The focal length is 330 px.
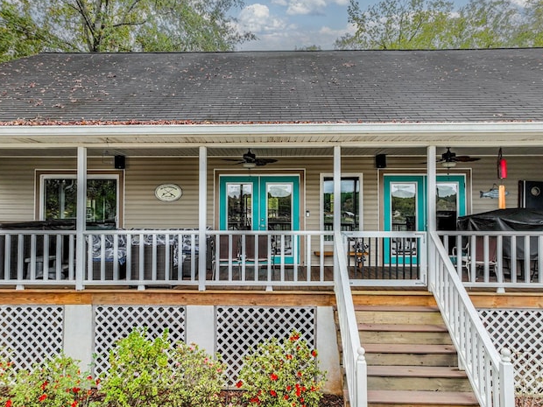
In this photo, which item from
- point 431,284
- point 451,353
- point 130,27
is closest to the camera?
point 451,353

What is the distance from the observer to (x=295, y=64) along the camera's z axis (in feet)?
26.7

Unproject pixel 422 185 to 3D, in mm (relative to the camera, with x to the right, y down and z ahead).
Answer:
(3317, -403, 7361)

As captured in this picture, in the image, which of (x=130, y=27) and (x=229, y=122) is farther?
(x=130, y=27)

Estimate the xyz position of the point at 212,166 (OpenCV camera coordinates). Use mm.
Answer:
(-1321, -821, 7455)

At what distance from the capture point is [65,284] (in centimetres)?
487

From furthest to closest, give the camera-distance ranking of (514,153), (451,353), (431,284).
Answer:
(514,153) → (431,284) → (451,353)

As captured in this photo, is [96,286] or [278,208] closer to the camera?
[96,286]

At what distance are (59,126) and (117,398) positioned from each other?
11.5 ft

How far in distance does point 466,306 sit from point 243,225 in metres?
4.83

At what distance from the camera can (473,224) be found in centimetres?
501

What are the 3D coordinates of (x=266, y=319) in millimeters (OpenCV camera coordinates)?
(-69, 1656, 4737)

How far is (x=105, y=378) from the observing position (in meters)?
4.56

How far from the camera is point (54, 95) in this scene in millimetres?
5941

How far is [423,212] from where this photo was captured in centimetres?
735

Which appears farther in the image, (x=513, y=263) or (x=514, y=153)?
(x=514, y=153)

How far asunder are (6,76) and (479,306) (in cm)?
960

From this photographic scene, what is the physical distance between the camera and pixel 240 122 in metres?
4.51

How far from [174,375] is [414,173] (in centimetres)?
611

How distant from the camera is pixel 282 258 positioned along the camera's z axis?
4767 mm

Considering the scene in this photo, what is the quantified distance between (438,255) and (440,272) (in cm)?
24

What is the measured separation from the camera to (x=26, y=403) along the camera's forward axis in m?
3.79

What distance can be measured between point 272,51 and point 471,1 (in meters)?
13.0
